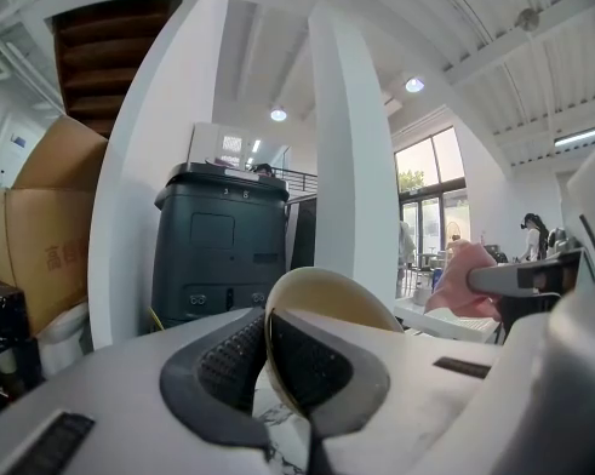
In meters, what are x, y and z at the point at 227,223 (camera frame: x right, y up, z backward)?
(-0.258, 0.049, -0.641)

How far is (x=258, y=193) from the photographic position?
2.352ft

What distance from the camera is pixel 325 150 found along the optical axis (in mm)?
711

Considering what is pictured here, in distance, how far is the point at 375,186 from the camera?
586 millimetres

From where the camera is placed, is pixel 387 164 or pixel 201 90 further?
pixel 201 90

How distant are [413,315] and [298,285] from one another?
0.85m

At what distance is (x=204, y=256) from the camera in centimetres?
59.7

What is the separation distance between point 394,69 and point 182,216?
6.18 meters

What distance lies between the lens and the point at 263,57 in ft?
10.61

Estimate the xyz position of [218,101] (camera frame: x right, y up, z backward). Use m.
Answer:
(-2.293, 4.180, -4.387)

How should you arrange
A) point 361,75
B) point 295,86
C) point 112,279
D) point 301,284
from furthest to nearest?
point 295,86 → point 361,75 → point 112,279 → point 301,284

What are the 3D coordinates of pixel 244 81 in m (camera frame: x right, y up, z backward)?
(-1.329, 4.288, -3.884)

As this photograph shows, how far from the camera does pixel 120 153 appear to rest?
43.6 cm

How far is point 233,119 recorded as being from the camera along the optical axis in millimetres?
4725

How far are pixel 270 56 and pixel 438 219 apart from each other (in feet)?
20.61

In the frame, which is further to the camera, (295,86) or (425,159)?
(425,159)

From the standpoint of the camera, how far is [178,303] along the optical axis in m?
0.56

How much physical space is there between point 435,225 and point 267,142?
5767 mm

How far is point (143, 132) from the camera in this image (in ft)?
1.72

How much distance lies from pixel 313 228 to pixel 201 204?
1.949ft

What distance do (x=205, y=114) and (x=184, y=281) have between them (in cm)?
240.2

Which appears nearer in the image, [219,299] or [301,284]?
[301,284]

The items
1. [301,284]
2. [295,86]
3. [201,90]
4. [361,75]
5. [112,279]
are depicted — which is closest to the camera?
[301,284]
